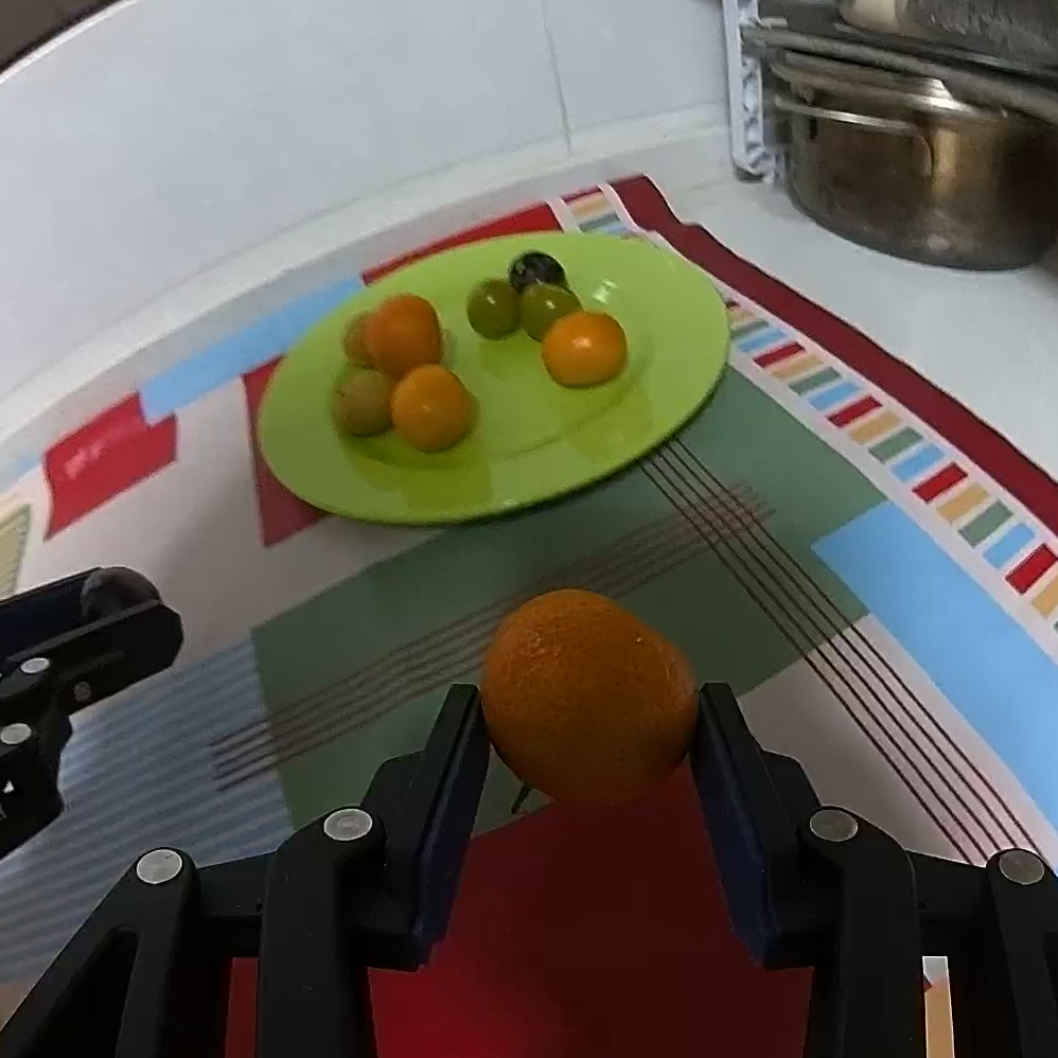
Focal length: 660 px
### Given the orange at pixel (587, 693), is the dark fruit at pixel (534, 267) down or up from it in the picture?
Up

### When the steel pot at pixel (899, 166) is moved to the plate at pixel (540, 440), does it go right or left in the photo?
Left

### If the robot picked up the dark fruit at pixel (534, 267) and set it down at the orange at pixel (587, 693), would the object move farther from the camera or closer to the camera?
Closer

### With respect to the steel pot at pixel (899, 166), what is the relative position of the orange at pixel (587, 693) along the camera's left/right, up/down and forward/back axes?
172 millimeters left, 224 millimeters down and 193 millimeters back

